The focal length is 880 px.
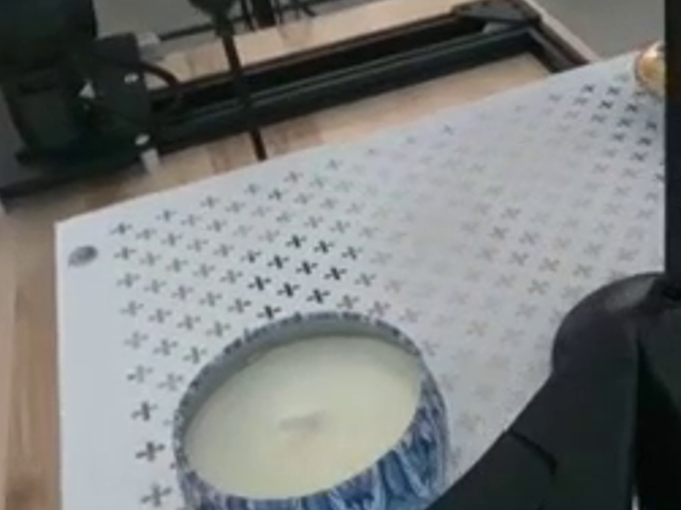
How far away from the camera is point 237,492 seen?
19.7 centimetres

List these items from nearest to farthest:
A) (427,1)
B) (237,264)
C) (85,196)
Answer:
1. (237,264)
2. (85,196)
3. (427,1)

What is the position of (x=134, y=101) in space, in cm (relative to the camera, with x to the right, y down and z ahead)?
(-14.7, -11.4, 70.1)

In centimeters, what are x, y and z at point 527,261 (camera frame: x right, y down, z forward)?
(6.1, 0.2, 28.5)

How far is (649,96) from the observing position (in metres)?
0.347

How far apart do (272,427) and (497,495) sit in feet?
0.495

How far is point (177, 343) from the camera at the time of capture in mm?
291

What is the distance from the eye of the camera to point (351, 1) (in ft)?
9.333

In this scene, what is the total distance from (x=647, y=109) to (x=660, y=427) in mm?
287

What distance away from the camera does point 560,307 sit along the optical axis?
0.266 metres

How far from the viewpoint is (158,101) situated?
28.64 inches

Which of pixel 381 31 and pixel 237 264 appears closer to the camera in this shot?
pixel 237 264

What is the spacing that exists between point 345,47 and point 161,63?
15.5cm

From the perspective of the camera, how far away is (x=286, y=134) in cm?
68.4

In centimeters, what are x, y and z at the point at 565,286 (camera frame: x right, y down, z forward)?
(7.1, 1.0, 27.3)

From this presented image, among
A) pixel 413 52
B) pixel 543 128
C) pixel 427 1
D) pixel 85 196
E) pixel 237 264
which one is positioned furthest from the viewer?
pixel 427 1

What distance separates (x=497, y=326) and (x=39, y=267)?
1.372 ft

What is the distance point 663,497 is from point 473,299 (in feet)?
0.647

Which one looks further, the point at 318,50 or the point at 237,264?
the point at 318,50

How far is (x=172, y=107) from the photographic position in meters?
0.725

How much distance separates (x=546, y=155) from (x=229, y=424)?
170mm

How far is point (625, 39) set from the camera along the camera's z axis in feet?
7.714

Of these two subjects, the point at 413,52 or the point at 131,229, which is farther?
the point at 413,52
